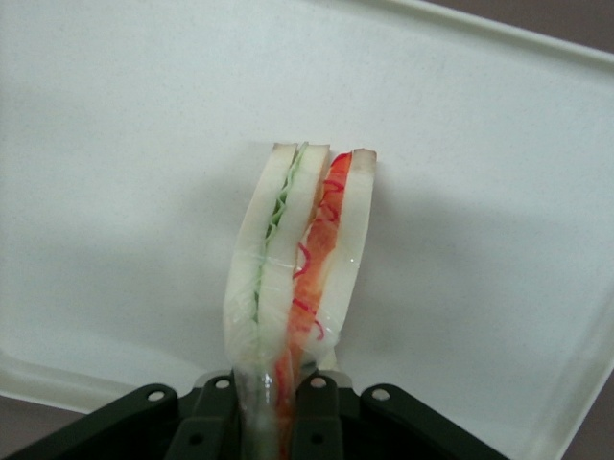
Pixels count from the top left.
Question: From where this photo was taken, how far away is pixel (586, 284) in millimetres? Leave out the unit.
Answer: 210

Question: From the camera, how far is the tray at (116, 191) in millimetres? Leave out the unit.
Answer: 204

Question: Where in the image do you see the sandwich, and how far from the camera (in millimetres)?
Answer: (296, 268), 133mm

